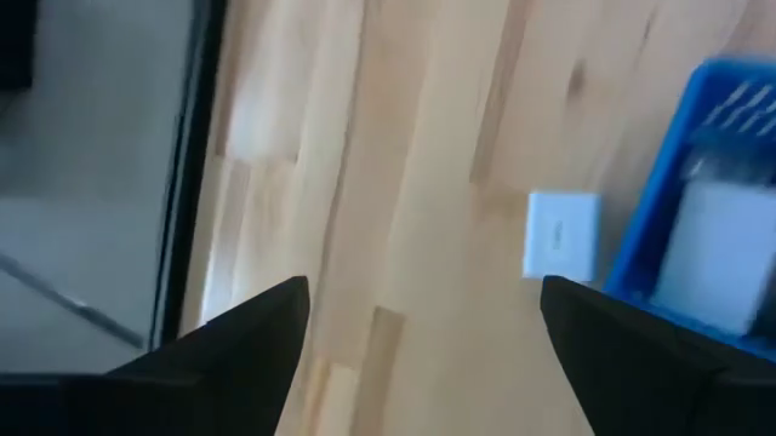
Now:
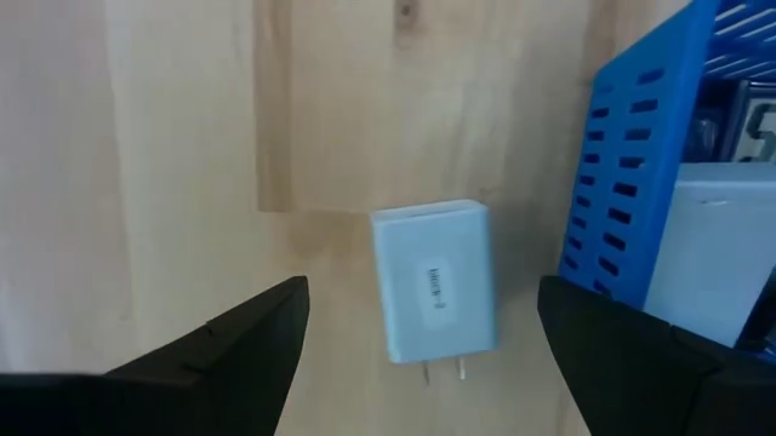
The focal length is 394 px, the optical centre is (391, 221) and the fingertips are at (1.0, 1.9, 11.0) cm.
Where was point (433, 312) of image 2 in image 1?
[552, 251]
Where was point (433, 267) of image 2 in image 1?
[558, 224]
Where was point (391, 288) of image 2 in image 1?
[530, 232]
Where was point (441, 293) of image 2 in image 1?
[560, 241]
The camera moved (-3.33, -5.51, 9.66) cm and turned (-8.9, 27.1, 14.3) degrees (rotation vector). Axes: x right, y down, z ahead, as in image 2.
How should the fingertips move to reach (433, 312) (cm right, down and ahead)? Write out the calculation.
Same point in image 1: (552, 251)
Lens distortion: small
With the camera's turn undone = (552, 251) rotated by (8.9, -27.1, -14.3) degrees = (354, 174)
Disparity in y = 174 - 312 = -138 px
Pixels from centre = 174 - 221 = -47 px
Depth = (focal length * move down - pixels from centre * move ahead) / disparity = (394 * (-5.51) - (-47) * 9.66) / (-138) = (-2170.94 - (-454.02)) / (-138) = -1716.92 / (-138) = 12.4 cm
Right of the camera = (x - centre x) * depth / focal length = (433 - 391) * 12.4 / 394 = 1.3 cm
Down from the camera = (y - centre y) * depth / focal length = (312 - 221) * 12.4 / 394 = 2.9 cm
From the fingertips = (right, down, depth) - fingertips = (1.3, 2.9, 12.4) - (1.0, 1.9, 11.0) = (0.3, 1.0, 1.4) cm
If I closed now, would that point be between the fingertips? maybe
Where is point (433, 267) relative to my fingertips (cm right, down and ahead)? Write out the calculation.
Same point in image 1: (558, 224)
Lens distortion: small
With the camera's turn undone = (558, 224) rotated by (8.9, -27.1, -14.3) degrees = (353, 148)
Disparity in y = 148 - 267 = -119 px
Pixels from centre = 148 - 221 = -73 px
Depth = (focal length * move down - pixels from centre * move ahead) / disparity = (394 * (-5.51) - (-73) * 9.66) / (-119) = (-2170.94 - (-705.18)) / (-119) = -1465.76 / (-119) = 12.3 cm
Right of the camera = (x - centre x) * depth / focal length = (433 - 391) * 12.3 / 394 = 1.3 cm
Down from the camera = (y - centre y) * depth / focal length = (267 - 221) * 12.3 / 394 = 1.4 cm
From the fingertips = (right, down, depth) - fingertips = (1.3, 1.4, 12.3) - (1.0, 1.9, 11.0) = (0.3, -0.5, 1.3) cm
If I closed now, would that point be between the fingertips? maybe
